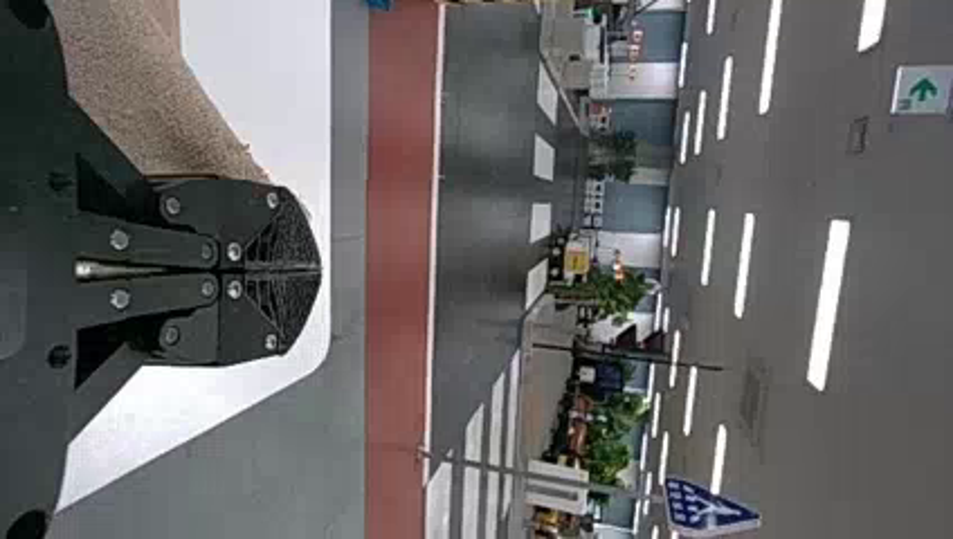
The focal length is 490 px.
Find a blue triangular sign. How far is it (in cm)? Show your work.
Location: (706, 515)
Edge pixels: (666, 507), (749, 507)
Size in the image = 749 - 666 = 83 px
Actual size ≈ 47.0 cm
Distance = focal length × actual size / size in the image = 490 × 47.0 / 83 = 277.5 cm
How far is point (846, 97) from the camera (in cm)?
361.0
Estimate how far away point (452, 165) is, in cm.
344.4
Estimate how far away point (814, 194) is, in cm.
401.9
